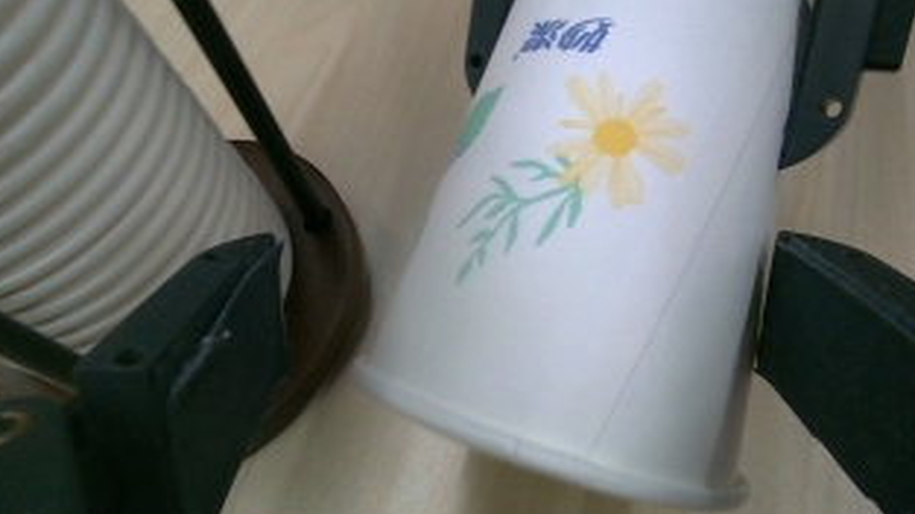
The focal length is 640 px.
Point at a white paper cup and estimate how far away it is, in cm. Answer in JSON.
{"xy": [559, 351], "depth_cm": 8.0}
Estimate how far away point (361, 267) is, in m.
0.179
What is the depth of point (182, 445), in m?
0.066
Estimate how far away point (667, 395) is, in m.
0.080
